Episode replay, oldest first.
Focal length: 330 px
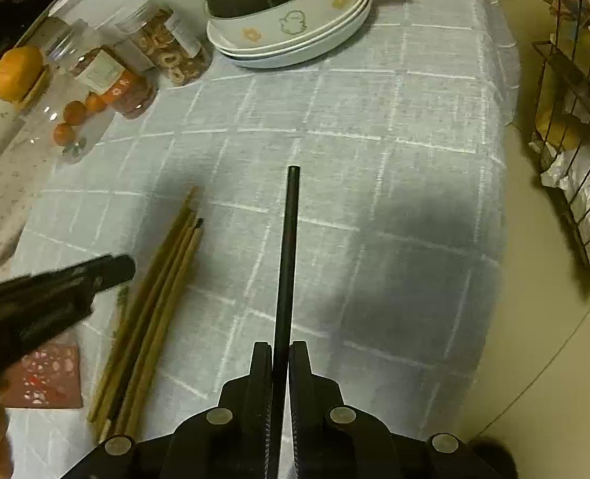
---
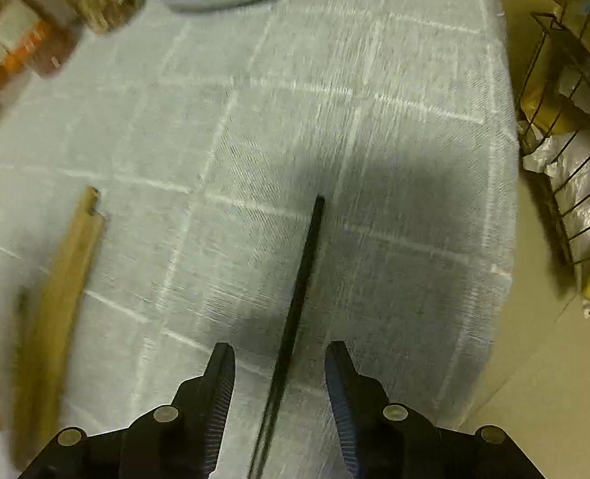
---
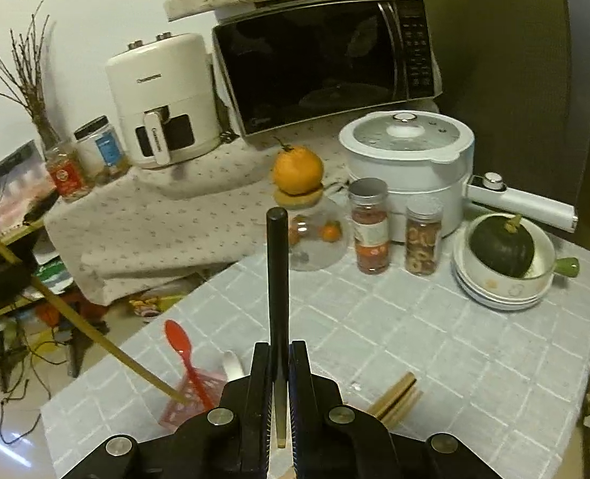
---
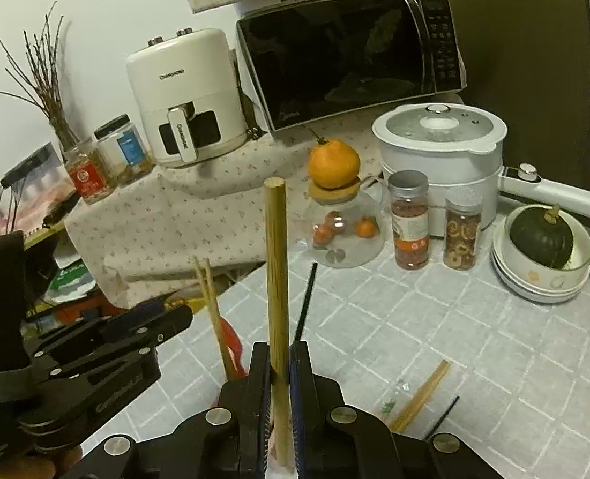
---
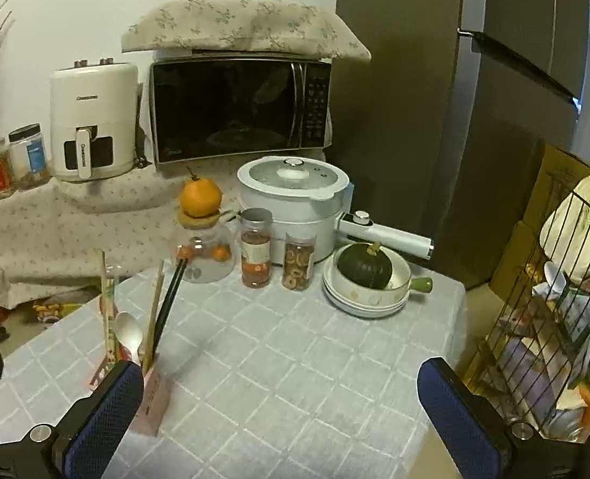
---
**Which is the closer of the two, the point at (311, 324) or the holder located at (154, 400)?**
the holder located at (154, 400)

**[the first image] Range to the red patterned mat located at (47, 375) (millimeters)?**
~228 millimetres

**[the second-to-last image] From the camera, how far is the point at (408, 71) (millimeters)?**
~595 millimetres

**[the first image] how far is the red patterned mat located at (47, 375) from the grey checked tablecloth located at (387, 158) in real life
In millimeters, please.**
~352 millimetres

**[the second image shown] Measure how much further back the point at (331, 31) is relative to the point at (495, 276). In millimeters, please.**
~48 millimetres

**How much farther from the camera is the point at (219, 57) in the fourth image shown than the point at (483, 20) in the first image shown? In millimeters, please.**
392 millimetres

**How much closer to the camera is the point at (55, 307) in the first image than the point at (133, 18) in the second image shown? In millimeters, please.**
125 millimetres

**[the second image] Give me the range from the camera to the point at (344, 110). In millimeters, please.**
~159 millimetres

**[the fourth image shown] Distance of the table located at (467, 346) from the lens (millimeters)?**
~366 millimetres

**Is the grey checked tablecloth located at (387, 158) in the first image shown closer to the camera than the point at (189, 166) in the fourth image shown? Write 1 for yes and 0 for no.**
1

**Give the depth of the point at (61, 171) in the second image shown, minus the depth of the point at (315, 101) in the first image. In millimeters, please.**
-68 millimetres

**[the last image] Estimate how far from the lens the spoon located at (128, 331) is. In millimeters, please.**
~355 millimetres

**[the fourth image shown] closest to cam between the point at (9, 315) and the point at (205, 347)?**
the point at (9, 315)

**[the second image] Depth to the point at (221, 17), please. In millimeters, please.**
~199 millimetres

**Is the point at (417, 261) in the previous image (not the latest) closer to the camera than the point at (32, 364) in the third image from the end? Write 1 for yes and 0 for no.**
1

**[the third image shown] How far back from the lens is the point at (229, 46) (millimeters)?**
~534 millimetres

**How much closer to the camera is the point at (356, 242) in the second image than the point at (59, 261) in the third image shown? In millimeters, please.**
646 millimetres

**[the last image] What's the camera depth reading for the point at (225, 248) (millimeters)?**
~655 millimetres

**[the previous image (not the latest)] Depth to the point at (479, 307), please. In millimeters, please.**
~406 millimetres

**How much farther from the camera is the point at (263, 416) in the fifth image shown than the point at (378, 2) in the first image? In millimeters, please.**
121 millimetres

